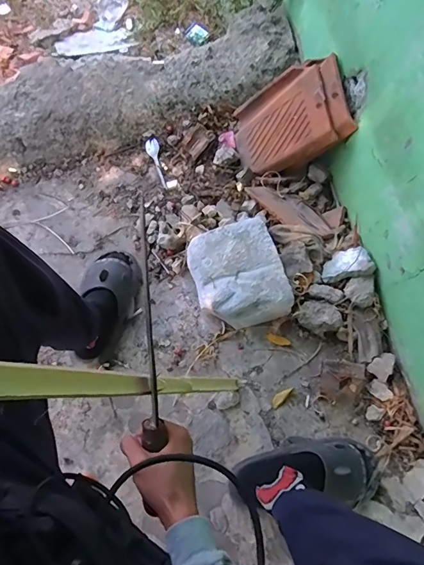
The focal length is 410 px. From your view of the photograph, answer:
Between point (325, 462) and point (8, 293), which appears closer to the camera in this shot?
point (8, 293)

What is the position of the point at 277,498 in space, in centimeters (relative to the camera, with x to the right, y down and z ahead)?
(10.7, 35.3, 67.1)

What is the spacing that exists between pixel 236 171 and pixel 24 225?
1.887 feet

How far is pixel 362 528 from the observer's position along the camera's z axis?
534mm

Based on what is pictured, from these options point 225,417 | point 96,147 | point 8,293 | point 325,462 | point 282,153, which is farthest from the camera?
point 96,147

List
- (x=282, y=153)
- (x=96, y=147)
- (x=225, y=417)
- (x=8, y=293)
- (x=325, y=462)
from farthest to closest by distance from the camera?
(x=96, y=147)
(x=282, y=153)
(x=225, y=417)
(x=325, y=462)
(x=8, y=293)

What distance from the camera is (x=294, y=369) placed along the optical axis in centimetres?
91.9

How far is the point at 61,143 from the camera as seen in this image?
1125 millimetres

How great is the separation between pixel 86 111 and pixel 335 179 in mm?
695

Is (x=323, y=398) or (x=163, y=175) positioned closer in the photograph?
(x=323, y=398)

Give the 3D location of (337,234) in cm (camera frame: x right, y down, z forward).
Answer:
(30.5, -11.5, 99.0)

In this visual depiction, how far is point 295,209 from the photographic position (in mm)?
1033

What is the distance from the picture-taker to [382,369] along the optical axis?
89.8 cm

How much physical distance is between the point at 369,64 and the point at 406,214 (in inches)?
12.44

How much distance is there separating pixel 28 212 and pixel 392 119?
896mm

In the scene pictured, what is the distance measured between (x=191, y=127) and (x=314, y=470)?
904mm

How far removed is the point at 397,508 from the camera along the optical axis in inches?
31.91

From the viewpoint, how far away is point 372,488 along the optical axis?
80.3 centimetres

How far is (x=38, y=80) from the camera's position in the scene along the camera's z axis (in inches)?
45.26

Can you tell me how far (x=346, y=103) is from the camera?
0.89 m

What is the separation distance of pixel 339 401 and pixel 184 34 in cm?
167.5

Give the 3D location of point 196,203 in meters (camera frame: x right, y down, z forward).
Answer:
(-0.039, -0.205, 1.059)
